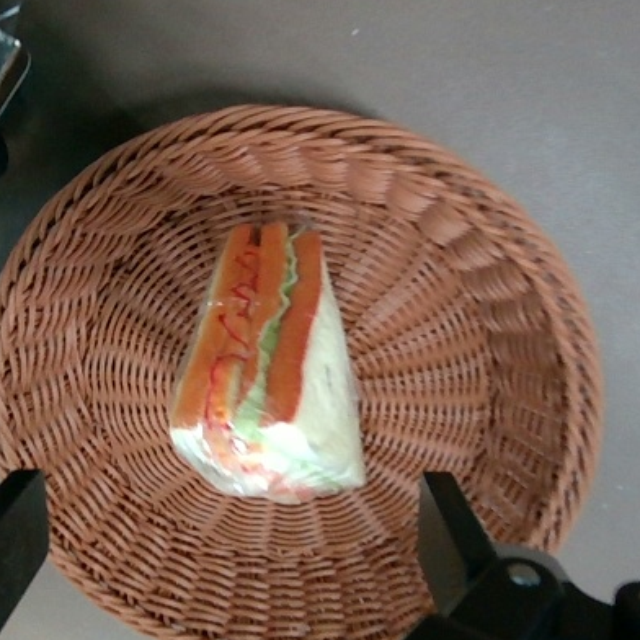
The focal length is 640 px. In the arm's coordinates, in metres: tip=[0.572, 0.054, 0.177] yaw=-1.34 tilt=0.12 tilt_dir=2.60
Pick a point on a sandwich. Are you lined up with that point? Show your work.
Sandwich: at (268, 368)
Spot straight below the gripper: (261, 395)
Gap right in the picture ≈ 0.001 m
Gap up in the picture ≈ 0.005 m
Picture right, in the arm's axes = (cos(yaw), sin(yaw)) = (cos(-1.34), sin(-1.34)) = (0.229, -0.973)
Picture up, in the arm's axes = (-sin(yaw), cos(yaw)) = (0.973, 0.229)
Move = gap right × picture right + gap up × picture up = 0.001 × (0.229, -0.973) + 0.005 × (0.973, 0.229) = (0.005, 0.000) m
Target = tip + move = (0.572, 0.054) + (0.005, 0.000) = (0.577, 0.054) m
Distance to move = √(0.005² + 0.000²) = 0.005 m
Lined up (within 0.02 m)? 0.005 < 0.02, so yes
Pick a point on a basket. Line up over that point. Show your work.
Basket: at (475, 288)
Spot straight below the gripper: (261, 395)
Gap right in the picture ≈ 0.092 m
Gap up in the picture ≈ 0.008 m
Picture right, in the arm's axes = (cos(yaw), sin(yaw)) = (cos(-1.34), sin(-1.34)) = (0.229, -0.973)
Picture up, in the arm's axes = (-sin(yaw), cos(yaw)) = (0.973, 0.229)
Move = gap right × picture right + gap up × picture up = 0.092 × (0.229, -0.973) + 0.008 × (0.973, 0.229) = (0.029, -0.088) m
Target = tip + move = (0.572, 0.054) + (0.029, -0.088) = (0.601, -0.034) m
Distance to move = √(0.029² + (-0.088)²) = 0.093 m
Lined up to begin with (within 0.02 m)? 0.093 ≥ 0.02, so no
